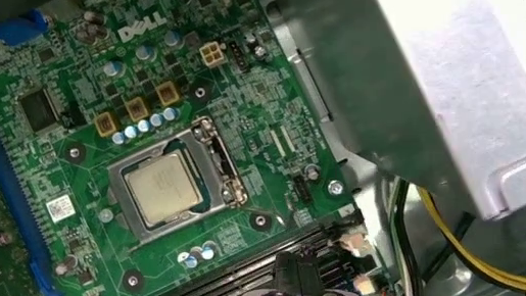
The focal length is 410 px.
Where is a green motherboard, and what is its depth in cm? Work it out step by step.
Pixel: (163, 144)
Opposite edges: (41, 36), (161, 293)
Size in pixels = √((161 − 41)² + (293 − 36)²) = 284 px
Physical size ≈ 15.4 cm
Distance = focal length × physical size / size in pixels = 410 × 15.4 / 284 = 22.2 cm
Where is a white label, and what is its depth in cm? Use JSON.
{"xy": [61, 208], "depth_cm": 21.6}
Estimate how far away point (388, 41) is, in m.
0.080
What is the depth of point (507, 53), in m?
0.075
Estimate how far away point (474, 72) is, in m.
0.075
